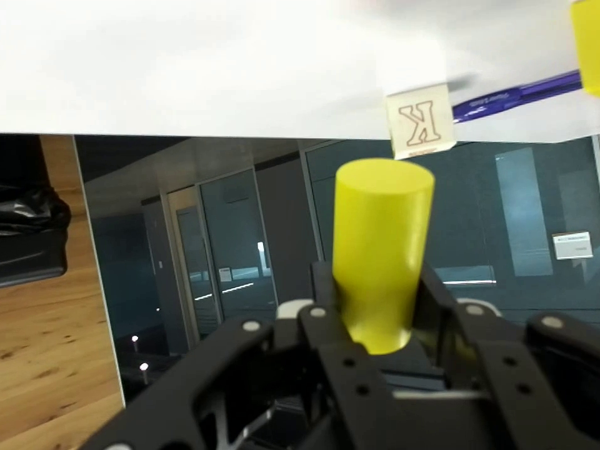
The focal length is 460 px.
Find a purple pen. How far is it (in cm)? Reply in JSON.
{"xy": [511, 100], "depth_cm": 26.3}
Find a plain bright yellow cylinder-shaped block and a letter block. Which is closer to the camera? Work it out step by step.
Plain bright yellow cylinder-shaped block: pixel (383, 238), depth ~ 13.4 cm
Letter block: pixel (421, 121), depth ~ 22.6 cm
Comparison: 13.4 < 22.6
Closer: plain bright yellow cylinder-shaped block
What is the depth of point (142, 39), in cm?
12.1
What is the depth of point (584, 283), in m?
3.110
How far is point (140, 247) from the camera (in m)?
5.008
